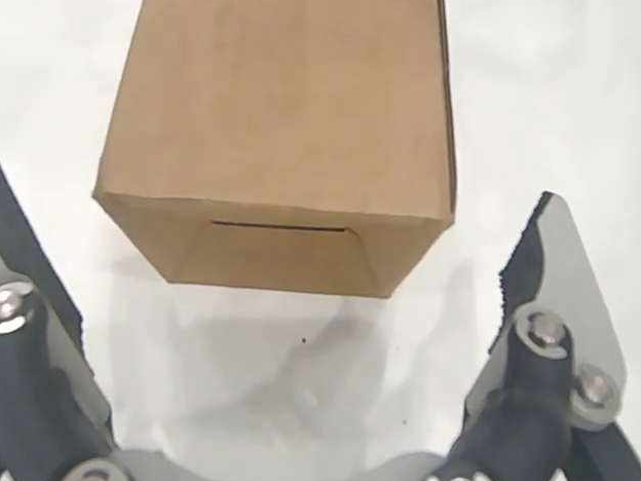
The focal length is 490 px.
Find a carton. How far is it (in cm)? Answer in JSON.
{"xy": [280, 96], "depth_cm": 11.7}
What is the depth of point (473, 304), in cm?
17.4
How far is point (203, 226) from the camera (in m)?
0.12
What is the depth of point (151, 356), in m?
0.17
